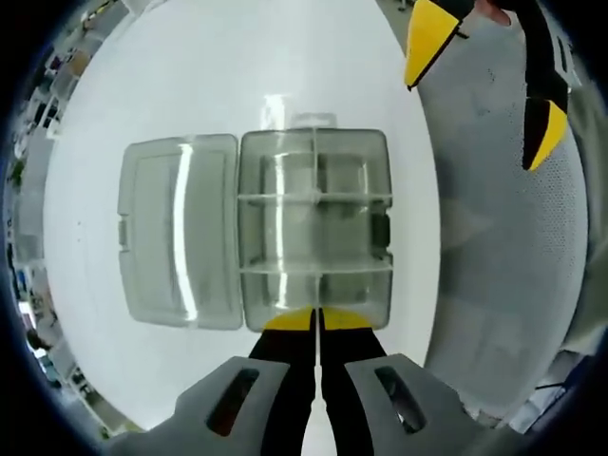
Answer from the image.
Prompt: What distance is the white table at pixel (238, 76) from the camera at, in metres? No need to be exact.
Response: 0.19

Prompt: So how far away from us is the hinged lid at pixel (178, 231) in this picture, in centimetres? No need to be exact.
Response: 14

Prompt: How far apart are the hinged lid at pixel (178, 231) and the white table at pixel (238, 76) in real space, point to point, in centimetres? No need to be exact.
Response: 20

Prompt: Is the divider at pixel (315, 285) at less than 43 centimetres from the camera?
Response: Yes.

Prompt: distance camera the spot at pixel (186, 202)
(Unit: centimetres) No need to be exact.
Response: 15

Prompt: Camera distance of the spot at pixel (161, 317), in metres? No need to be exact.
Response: 0.13

